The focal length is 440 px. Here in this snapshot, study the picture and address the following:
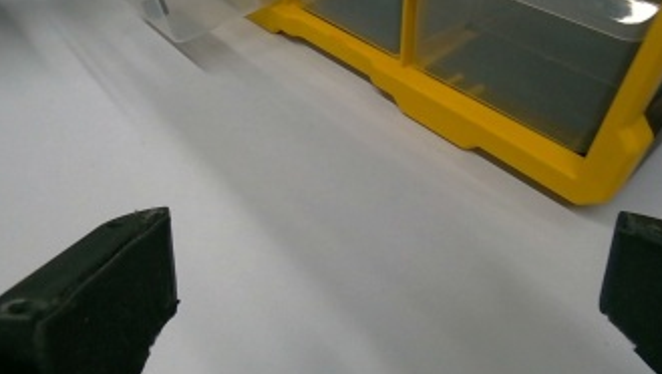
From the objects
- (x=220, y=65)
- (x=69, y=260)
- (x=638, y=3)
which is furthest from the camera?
(x=220, y=65)

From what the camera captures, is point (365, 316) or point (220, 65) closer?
point (365, 316)

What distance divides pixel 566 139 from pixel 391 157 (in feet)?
0.30

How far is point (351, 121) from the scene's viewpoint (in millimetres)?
274

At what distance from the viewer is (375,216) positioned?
0.22 meters

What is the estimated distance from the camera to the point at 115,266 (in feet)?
0.23

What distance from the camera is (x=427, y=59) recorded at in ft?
0.85

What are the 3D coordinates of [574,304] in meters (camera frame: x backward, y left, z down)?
(-0.181, -0.103, 0.050)

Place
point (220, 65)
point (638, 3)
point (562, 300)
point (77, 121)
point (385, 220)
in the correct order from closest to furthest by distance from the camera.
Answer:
point (638, 3) < point (562, 300) < point (385, 220) < point (77, 121) < point (220, 65)

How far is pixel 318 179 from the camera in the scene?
24.2 centimetres

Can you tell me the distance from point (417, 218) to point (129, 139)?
0.606 feet

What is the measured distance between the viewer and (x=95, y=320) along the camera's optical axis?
65 millimetres

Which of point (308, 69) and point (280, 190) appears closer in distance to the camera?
point (280, 190)

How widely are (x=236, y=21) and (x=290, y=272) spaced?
257 mm

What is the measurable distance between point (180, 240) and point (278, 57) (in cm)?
17.0

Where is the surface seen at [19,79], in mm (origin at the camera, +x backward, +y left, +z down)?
(-334, 235, -81)

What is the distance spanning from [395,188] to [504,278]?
7.2cm

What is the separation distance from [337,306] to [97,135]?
0.20m

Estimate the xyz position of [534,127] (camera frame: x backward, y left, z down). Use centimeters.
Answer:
(-22.1, -10.5, -3.0)

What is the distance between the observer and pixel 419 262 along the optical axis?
0.20 meters

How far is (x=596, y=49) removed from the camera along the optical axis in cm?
17.6

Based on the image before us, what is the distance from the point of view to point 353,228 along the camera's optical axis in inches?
8.58

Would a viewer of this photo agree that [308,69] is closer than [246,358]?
No
